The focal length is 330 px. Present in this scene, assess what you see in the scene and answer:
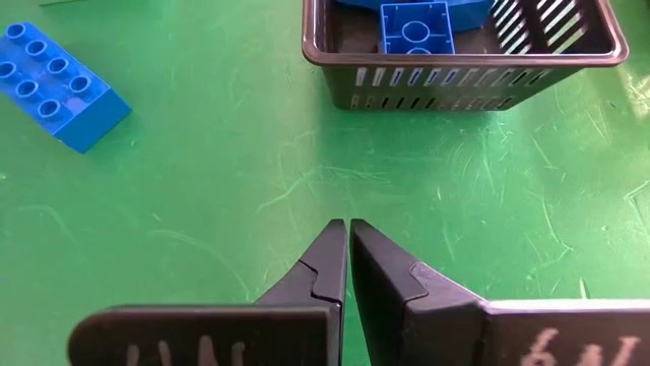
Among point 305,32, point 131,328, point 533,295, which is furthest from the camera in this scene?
point 533,295

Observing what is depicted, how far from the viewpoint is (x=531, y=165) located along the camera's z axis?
0.157 m

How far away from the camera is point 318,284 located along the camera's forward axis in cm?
6.5

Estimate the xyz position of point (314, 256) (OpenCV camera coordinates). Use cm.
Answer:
(-0.2, 1.7, 7.8)

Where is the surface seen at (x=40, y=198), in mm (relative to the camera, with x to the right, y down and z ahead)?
(-130, 7, 151)

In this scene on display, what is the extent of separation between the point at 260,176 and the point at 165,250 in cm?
5.2

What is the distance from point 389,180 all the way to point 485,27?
0.103 meters

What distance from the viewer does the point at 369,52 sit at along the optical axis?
6.97 inches

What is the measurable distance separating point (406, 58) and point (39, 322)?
175 mm

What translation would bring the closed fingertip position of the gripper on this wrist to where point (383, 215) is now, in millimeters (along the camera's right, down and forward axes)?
(16, -4, 40)

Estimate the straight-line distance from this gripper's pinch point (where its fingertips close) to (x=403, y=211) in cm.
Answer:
4.8

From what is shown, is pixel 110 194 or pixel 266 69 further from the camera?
pixel 266 69

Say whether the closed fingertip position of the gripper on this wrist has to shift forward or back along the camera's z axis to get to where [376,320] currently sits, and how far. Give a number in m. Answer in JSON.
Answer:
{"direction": "back", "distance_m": 0.034}

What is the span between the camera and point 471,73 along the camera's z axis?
0.397 ft

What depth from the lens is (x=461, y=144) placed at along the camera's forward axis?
161mm

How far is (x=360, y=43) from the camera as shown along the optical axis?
179 millimetres

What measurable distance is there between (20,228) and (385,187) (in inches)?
6.44

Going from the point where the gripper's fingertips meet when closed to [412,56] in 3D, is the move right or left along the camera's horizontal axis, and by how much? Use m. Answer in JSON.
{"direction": "right", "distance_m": 0.020}

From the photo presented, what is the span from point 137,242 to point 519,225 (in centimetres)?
16.9

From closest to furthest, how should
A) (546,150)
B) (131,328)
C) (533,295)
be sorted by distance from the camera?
(131,328) → (533,295) → (546,150)

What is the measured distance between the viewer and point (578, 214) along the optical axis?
0.149m

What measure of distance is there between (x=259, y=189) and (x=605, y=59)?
0.451ft

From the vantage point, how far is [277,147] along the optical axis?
0.525ft

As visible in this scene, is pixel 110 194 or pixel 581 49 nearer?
pixel 581 49

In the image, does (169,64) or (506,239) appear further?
(169,64)

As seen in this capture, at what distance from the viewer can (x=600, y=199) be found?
15.1 cm

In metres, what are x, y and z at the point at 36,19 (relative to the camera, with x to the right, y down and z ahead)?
(-0.163, -0.093, 0.188)
